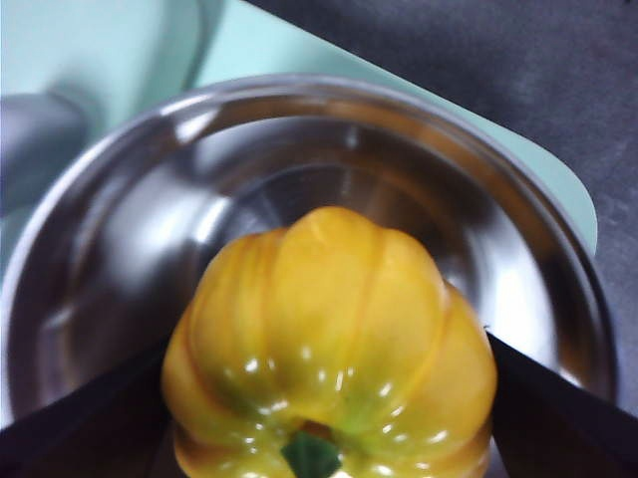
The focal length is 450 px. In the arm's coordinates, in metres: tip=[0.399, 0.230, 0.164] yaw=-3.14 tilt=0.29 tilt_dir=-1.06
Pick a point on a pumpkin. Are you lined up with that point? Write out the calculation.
Pumpkin: at (329, 344)
Spot straight below the gripper: (330, 345)
Error right in the picture ≈ 0.005 m
Error up in the picture ≈ 0.016 m
Picture right, in the arm's axes = (cos(yaw), sin(yaw)) = (cos(-3.14), sin(-3.14)) = (-1.000, -0.002)
Picture up, in the arm's axes = (-sin(yaw), cos(yaw)) = (0.002, -1.000)
Move = error right × picture right + error up × picture up = 0.005 × (-1.000, -0.002) + 0.016 × (0.002, -1.000) = (-0.005, -0.016) m
New position = tip + move = (0.399, 0.230) + (-0.005, -0.016) = (0.394, 0.214) m
Distance to move = √((-0.005)² + (-0.016)²) = 0.017 m
Lined up (within 0.02 m)? 0.017 < 0.02, so yes
